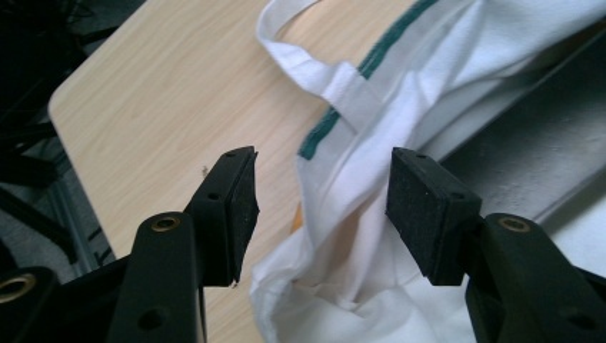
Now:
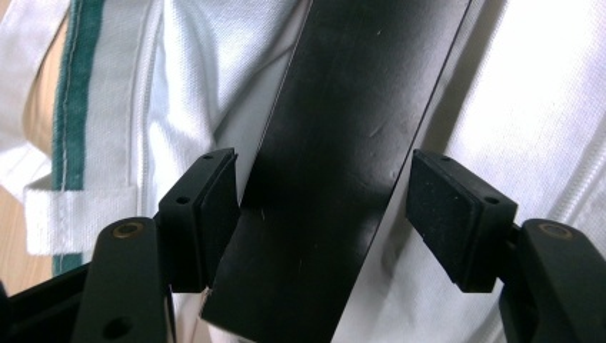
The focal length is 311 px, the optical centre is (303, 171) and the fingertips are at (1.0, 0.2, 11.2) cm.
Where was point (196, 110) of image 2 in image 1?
[439, 78]
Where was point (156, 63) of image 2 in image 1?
[437, 37]
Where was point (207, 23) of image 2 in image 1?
[482, 30]
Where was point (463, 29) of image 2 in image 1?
out of view
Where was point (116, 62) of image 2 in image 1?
[426, 22]
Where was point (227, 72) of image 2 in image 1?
[474, 66]
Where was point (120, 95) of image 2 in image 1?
[413, 42]
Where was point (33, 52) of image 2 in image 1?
out of view
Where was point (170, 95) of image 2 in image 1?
[431, 60]
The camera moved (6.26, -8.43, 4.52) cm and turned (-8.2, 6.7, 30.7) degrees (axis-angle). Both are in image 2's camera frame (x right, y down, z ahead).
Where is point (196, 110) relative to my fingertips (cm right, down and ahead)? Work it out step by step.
In image 1: (439, 78)
Lens distortion: small
Without the rotation = (439, 78) rotated by (8.2, -6.7, -30.7) degrees = (327, -17)
Shift in x = 327 − 196 = 131 px
Pixels from centre = 327 − 303 = 24 px
Depth = (focal length × move right − pixels from centre × move ahead) / shift = (311 × 6.26 − 24 × 4.52) / 131 = (1946.86 − 108.48) / 131 = 1838.38 / 131 = 14.0 cm
Right of the camera = (x − centre x) × depth / focal length = (196 − 303) × 14.0 / 311 = -4.8 cm
Down from the camera = (y − centre y) × depth / focal length = (110 − 171) × 14.0 / 311 = -2.7 cm
From the fingertips = (right, down, depth) − fingertips = (-4.8, -2.7, 14.0) − (1.0, 0.2, 11.2) = (-5.8, -2.9, 2.8) cm
Between the fingers? no
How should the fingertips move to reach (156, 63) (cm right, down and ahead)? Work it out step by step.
In image 1: (437, 37)
Lens distortion: small
Without the rotation = (437, 37) rotated by (8.2, -6.7, -30.7) degrees = (304, -58)
Shift in x = 304 − 156 = 148 px
Pixels from centre = 304 − 303 = 1 px
Depth = (focal length × move right − pixels from centre × move ahead) / shift = (311 × 6.26 − 1 × 4.52) / 148 = (1946.86 − 4.52) / 148 = 1942.34 / 148 = 13.1 cm
Right of the camera = (x − centre x) × depth / focal length = (156 − 303) × 13.1 / 311 = -6.2 cm
Down from the camera = (y − centre y) × depth / focal length = (63 − 171) × 13.1 / 311 = -4.5 cm
From the fingertips = (right, down, depth) − fingertips = (-6.2, -4.5, 13.1) − (1.0, 0.2, 11.2) = (-7.2, -4.7, 1.9) cm
Between the fingers? no
